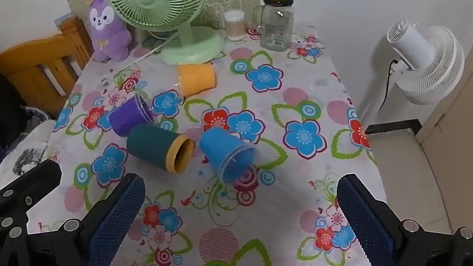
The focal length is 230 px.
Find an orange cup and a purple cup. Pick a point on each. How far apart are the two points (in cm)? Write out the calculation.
Orange cup: pixel (195, 79), depth ≈ 45.9 cm
Purple cup: pixel (134, 112), depth ≈ 39.4 cm
Offset across the image ≈ 12.3 cm
Depth offset = 45.9 − 39.4 = 6.5 cm
Total distance = √(offset across the image² + depth offset²) = √(12.3² + 6.5²) = 13.9 cm
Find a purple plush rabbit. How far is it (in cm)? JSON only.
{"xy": [109, 35], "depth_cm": 54.6}
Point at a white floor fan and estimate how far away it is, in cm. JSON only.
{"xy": [429, 70], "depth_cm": 53.3}
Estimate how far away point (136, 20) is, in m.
0.428
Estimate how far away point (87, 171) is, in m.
0.380
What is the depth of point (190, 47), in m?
0.582
